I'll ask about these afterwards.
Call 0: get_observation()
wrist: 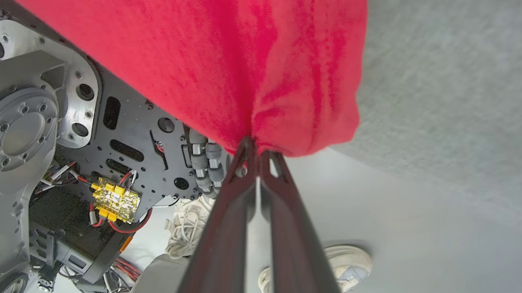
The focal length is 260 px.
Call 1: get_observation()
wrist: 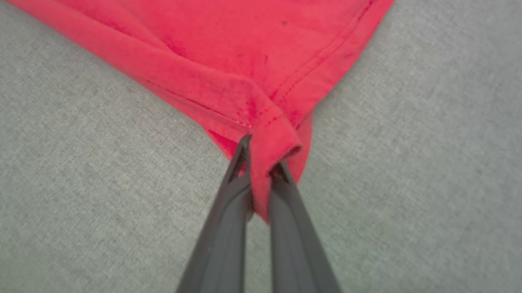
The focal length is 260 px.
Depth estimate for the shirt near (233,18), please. 16.5 cm
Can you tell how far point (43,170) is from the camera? 14.1 cm
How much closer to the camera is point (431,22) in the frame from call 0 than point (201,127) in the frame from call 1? 4.9 cm
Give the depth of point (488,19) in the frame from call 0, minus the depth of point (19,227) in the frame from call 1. -4.6 cm
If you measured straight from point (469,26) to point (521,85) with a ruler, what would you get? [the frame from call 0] 3.5 cm
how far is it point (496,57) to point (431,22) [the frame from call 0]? 3.0 cm
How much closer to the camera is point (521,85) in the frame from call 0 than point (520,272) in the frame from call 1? 4.0 cm
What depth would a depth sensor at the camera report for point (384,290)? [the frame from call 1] 13.8 cm
